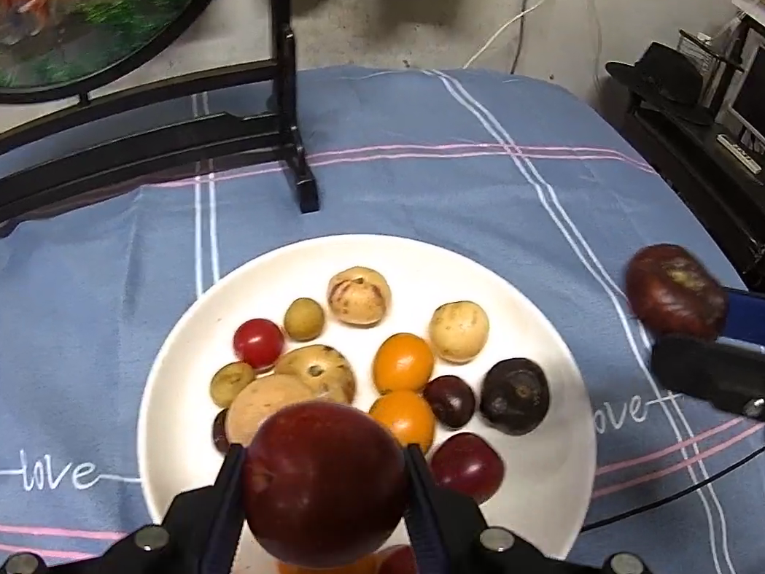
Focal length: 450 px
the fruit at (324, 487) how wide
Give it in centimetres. 3.8
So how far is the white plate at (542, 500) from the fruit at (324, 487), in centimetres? 18.4
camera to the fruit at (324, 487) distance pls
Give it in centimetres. 9.1
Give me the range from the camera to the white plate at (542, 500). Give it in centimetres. 21.5
